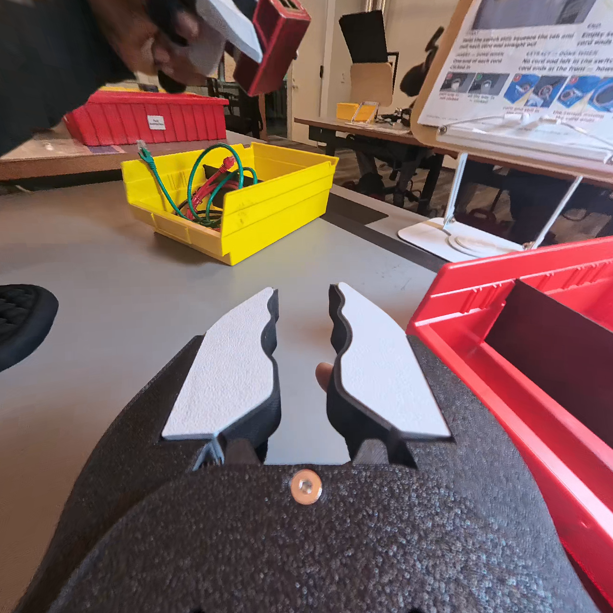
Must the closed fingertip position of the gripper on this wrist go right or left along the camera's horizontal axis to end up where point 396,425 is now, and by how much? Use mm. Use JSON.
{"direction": "right", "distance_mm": 23}

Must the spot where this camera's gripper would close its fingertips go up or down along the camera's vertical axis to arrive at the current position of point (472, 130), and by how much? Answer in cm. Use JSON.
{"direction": "up", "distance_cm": 22.5}

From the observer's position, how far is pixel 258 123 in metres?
3.254

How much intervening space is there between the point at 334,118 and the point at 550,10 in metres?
2.241

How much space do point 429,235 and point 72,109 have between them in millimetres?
518

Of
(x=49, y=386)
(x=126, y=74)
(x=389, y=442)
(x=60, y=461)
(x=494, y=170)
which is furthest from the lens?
(x=494, y=170)

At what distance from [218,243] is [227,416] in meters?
0.294

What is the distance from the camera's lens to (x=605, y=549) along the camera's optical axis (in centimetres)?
11.7

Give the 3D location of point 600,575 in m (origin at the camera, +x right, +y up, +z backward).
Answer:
(0.141, -0.129, -0.123)

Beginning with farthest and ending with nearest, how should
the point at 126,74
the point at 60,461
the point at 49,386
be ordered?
the point at 126,74, the point at 49,386, the point at 60,461

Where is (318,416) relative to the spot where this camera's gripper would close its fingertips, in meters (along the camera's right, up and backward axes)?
(0.010, -0.096, -0.061)

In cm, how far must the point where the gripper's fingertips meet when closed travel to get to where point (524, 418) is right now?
21.9

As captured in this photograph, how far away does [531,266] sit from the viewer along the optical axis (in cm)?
22.7

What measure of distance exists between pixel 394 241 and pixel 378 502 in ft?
1.501

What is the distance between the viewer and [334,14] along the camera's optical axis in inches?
150.80

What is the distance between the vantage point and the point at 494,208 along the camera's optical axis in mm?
2357

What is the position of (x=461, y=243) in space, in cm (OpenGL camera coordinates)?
(26.4, 10.8, -43.7)

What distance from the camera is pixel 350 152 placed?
4.726 metres

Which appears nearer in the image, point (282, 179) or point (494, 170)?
point (282, 179)

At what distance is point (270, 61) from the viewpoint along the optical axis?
0.222 metres

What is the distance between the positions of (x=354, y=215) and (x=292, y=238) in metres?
0.169

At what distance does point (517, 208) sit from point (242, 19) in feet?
7.066

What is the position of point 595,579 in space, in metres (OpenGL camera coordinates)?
(0.142, -0.134, -0.127)

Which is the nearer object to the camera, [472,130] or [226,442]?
[226,442]

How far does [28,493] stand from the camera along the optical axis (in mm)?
158

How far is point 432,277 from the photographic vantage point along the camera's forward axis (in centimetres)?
37.2
